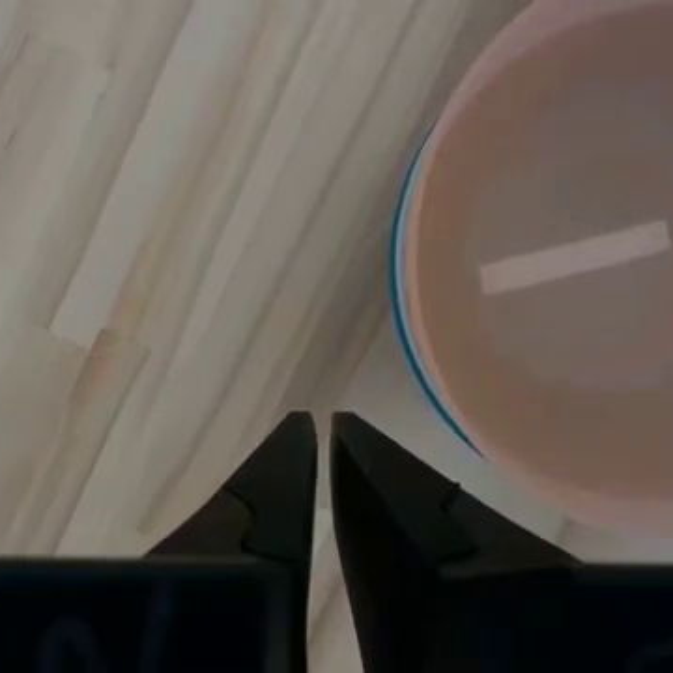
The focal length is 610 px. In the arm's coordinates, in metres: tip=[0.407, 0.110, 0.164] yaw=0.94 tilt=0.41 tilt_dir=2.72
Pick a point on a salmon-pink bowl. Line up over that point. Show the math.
Salmon-pink bowl: at (630, 227)
Where the gripper would land: (332, 402)
Error right in the picture ≈ 0.121 m
Error up in the picture ≈ 0.071 m
Picture right, in the arm's axes = (cos(yaw), sin(yaw)) = (cos(0.94), sin(0.94)) = (0.590, 0.808)
Picture up, in the arm's axes = (-sin(yaw), cos(yaw)) = (-0.808, 0.590)
Move = error right · picture right + error up · picture up = 0.121 · (0.590, 0.808) + 0.071 · (-0.808, 0.590) = (0.014, 0.140) m
Goal = tip + move = (0.407, 0.110) + (0.014, 0.140) = (0.421, 0.250) m
Length of the move = √(0.014² + 0.140²) = 0.141 m
Lined up to begin with (within 0.02 m)? 0.141 ≥ 0.02, so no
